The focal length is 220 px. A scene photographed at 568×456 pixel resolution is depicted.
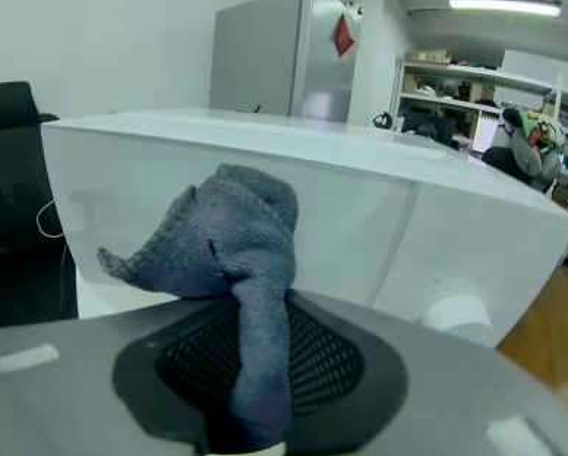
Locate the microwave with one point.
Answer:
(419,225)

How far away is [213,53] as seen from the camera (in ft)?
2.668

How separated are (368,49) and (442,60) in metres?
1.359

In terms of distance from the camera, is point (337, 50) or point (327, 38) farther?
point (337, 50)

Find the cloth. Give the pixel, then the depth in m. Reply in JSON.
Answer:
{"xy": [234, 247], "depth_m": 0.098}

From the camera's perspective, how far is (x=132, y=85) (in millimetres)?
731

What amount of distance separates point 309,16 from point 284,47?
142mm

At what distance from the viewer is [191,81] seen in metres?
0.902

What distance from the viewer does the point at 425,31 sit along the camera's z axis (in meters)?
2.069

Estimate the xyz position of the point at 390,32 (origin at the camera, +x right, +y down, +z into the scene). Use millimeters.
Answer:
(1350, -2257, 1870)

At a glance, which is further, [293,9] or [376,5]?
[376,5]

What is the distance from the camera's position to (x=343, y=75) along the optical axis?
83.7 centimetres

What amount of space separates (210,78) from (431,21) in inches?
133.62

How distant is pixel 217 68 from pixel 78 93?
65.1cm

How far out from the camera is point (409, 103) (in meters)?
2.761

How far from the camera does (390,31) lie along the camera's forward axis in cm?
185.1

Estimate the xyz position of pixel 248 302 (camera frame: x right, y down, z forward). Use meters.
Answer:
(-0.016, 0.034, 0.099)

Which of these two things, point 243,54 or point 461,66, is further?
point 461,66

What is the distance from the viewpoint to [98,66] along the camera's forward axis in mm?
590
